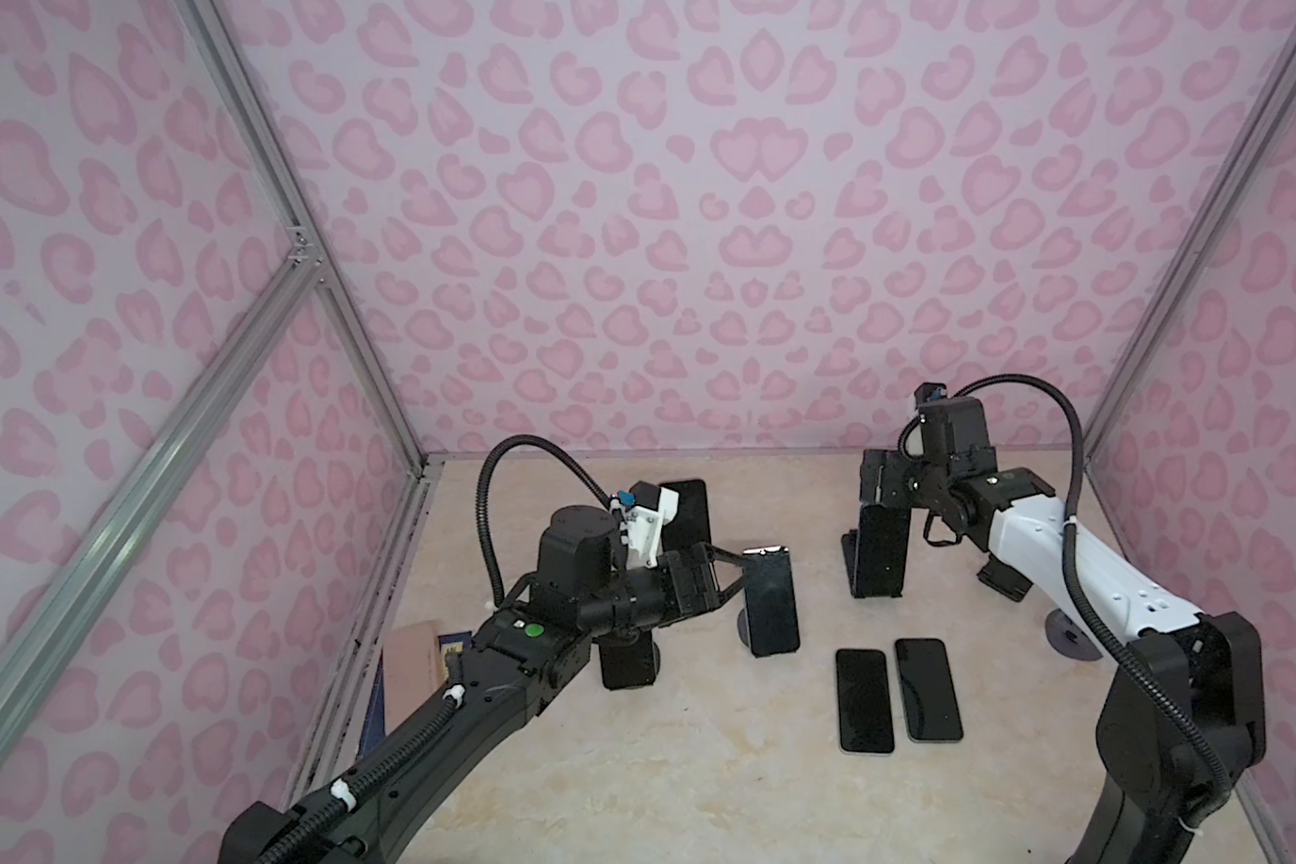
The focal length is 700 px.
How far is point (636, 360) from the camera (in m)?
1.119
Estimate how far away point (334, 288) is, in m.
0.977
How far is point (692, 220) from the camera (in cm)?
95.4
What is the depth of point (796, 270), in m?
1.010
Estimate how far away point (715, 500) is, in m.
1.173
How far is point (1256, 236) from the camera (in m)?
0.893
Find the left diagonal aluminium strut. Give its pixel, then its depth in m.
(309, 261), 0.913 m
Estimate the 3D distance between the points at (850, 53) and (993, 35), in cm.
16.2
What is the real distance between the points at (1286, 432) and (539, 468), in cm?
107.0
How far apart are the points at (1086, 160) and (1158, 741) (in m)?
0.752
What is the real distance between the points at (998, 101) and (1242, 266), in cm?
39.1
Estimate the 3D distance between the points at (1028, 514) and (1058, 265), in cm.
56.1
